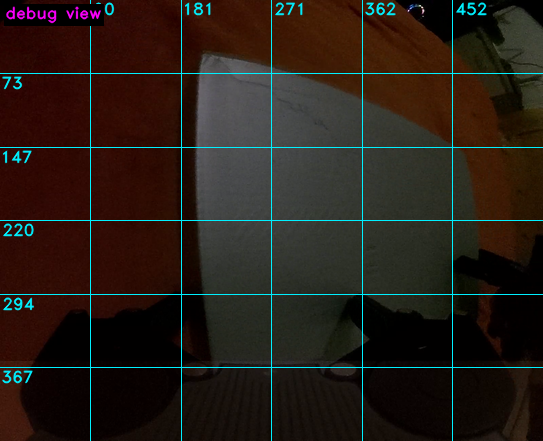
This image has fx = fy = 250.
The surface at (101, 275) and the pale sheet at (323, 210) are 12.7 cm apart.
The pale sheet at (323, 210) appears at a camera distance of 13.8 cm.
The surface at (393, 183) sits 16.1 cm from the camera.
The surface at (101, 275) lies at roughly 11.4 cm from the camera.
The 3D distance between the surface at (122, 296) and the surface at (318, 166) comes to 13.2 cm.
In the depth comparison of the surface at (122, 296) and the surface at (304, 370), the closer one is the surface at (304, 370).
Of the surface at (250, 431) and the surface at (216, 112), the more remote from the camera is the surface at (216, 112).
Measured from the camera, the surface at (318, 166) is 14.0 cm away.
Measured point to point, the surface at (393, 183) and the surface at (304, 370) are 14.6 cm apart.
